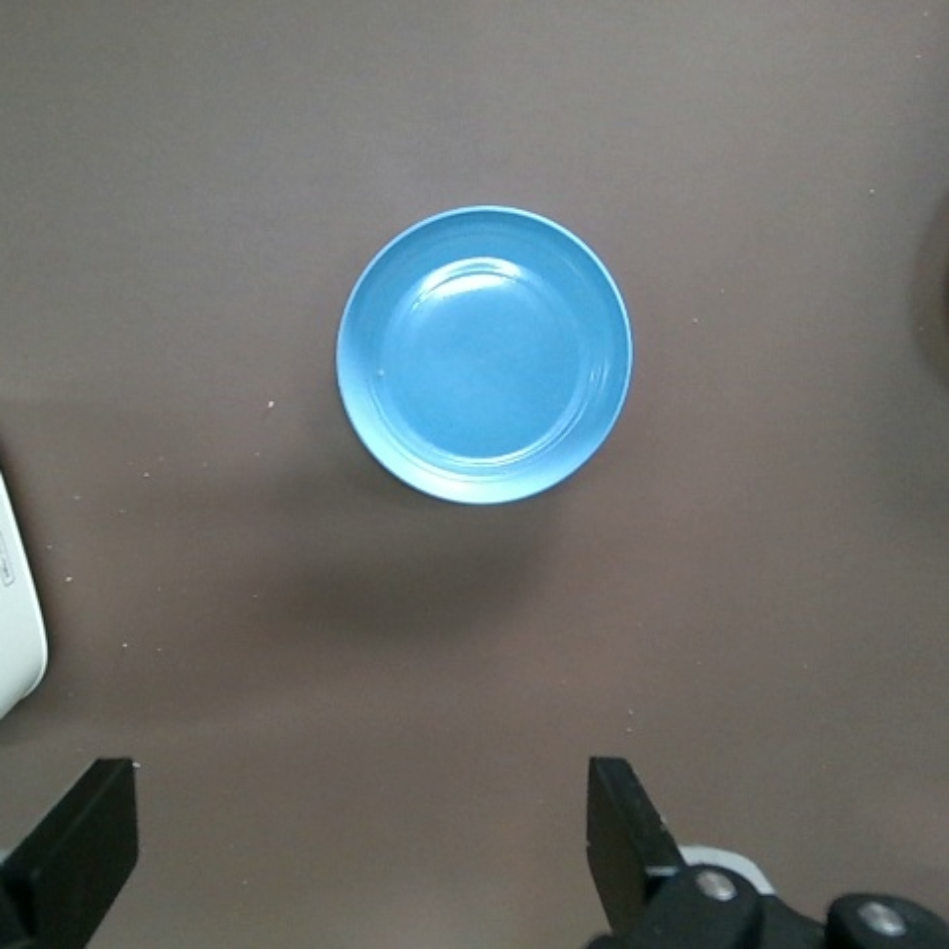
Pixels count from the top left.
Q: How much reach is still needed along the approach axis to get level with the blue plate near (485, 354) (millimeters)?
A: Approximately 379 millimeters.
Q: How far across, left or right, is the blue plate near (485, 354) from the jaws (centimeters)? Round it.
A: Should be 6 centimeters to the right.
